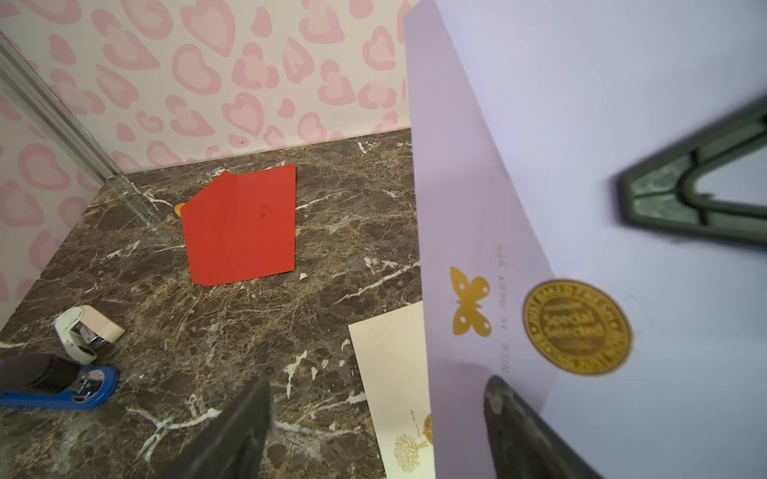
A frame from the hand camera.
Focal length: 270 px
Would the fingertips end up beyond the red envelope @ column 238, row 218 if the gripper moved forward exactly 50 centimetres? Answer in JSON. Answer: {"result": true}
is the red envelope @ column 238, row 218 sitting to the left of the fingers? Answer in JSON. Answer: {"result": true}
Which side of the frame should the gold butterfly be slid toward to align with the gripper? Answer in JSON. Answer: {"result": "left"}
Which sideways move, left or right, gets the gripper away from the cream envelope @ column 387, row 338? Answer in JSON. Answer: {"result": "left"}
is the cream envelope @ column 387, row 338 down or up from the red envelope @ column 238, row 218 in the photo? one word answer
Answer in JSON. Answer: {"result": "down"}
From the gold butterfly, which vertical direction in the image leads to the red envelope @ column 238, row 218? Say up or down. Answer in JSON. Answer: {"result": "up"}
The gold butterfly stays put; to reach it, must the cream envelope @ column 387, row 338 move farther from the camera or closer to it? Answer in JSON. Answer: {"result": "closer"}
